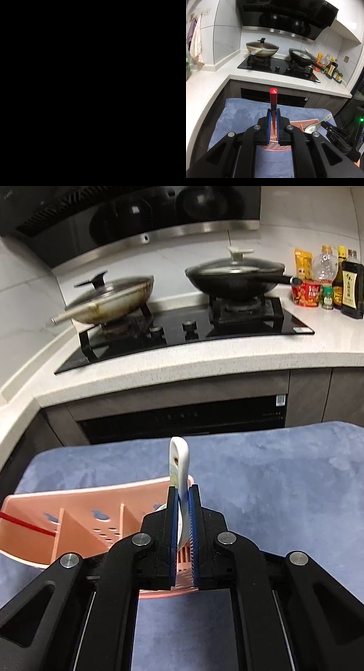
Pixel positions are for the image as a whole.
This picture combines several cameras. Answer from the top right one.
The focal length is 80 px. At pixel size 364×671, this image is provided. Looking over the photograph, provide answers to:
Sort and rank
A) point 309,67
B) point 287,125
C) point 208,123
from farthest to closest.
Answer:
point 309,67 → point 208,123 → point 287,125

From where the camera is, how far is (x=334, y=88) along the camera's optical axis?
28.53 inches

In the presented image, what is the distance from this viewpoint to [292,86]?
2.032ft

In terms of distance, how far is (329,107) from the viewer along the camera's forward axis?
821 millimetres

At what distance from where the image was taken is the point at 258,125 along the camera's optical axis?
0.266 feet

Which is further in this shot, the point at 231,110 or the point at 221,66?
the point at 221,66

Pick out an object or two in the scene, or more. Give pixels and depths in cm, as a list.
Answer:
- red chopstick (273,101): 10.1 cm
- spoon (315,126): 26.4 cm

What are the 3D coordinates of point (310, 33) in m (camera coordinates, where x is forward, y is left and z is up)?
(0.754, -0.414, 0.645)

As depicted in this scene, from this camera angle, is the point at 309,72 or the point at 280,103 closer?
the point at 280,103

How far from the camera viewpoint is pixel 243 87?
63.1 cm

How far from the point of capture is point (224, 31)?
1.586ft

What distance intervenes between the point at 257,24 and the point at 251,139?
1.028 metres

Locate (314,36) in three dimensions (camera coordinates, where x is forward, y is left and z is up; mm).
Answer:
(782, -475, 627)

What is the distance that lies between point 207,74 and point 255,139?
65.7 centimetres

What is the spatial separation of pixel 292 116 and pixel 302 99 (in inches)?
13.20

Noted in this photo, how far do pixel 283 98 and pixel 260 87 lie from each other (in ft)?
0.722

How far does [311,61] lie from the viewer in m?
0.687

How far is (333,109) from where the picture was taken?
861 millimetres
